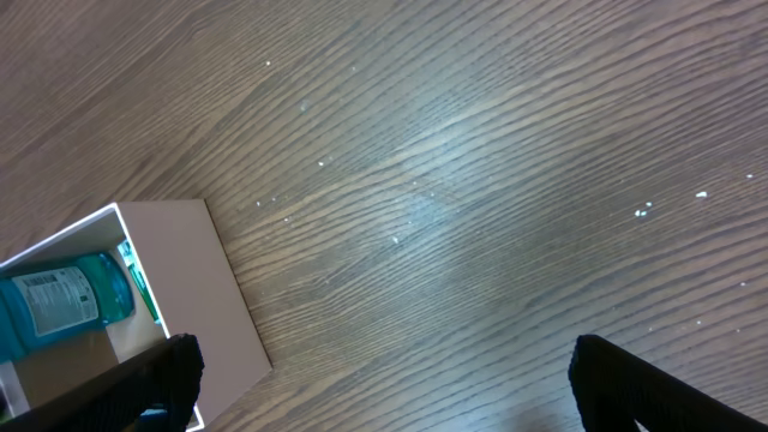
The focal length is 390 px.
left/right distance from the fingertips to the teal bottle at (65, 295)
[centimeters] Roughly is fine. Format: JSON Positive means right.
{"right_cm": -30}
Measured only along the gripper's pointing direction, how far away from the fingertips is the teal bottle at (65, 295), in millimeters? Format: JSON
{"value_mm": 223}
